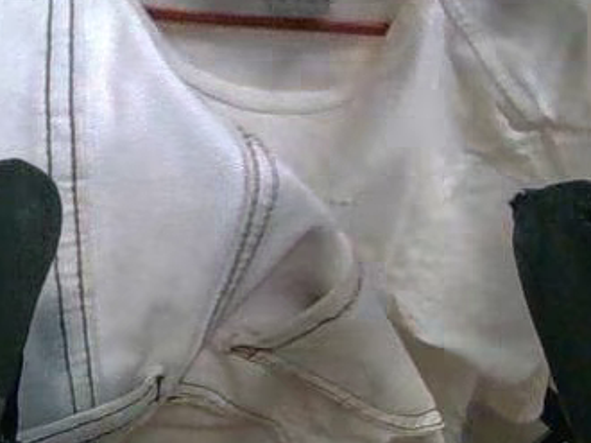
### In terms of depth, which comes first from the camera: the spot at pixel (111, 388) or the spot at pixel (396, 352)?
The spot at pixel (111, 388).

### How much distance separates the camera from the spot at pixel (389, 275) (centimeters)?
39.3 cm.

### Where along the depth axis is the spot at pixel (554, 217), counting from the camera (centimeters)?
9.4 cm.

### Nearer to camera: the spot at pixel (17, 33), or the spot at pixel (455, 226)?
The spot at pixel (17, 33).

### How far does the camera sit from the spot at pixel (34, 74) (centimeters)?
17.6 cm.

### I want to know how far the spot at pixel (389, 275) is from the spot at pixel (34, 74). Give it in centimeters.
25.4 cm.

